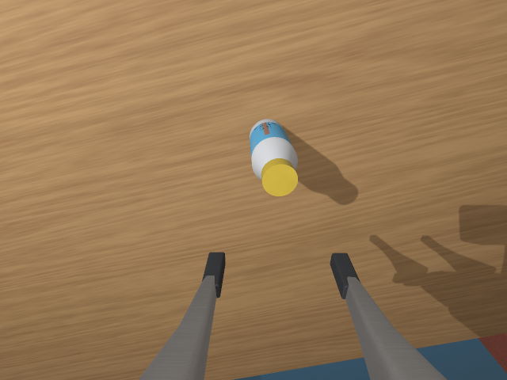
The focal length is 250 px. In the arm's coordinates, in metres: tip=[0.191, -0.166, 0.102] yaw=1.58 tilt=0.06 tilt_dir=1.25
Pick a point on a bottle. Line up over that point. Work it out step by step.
Bottle: pixel (273, 157)
Going straight down, the gripper lands at: (263, 176)
Offset right in the image ≈ 0.010 m
Offset up in the image ≈ 0.010 m
Image right, in the arm's axes = (cos(yaw), sin(yaw)) = (cos(1.58), sin(1.58)) = (-0.009, 1.000)
Image up, in the arm's axes = (-sin(yaw), cos(yaw)) = (-1.000, -0.009)
Move = offset right * image right + offset up * image up = 0.010 * (-0.009, 1.000) + 0.010 * (-1.000, -0.009) = (-0.010, 0.010) m
Target = tip + move = (0.191, -0.166) + (-0.010, 0.010) = (0.181, -0.156) m
Distance to move = sqrt((-0.010)^2 + 0.010^2) = 0.014 m
Lined up before the move (within 0.02 m)? 0.014 < 0.02, so yes
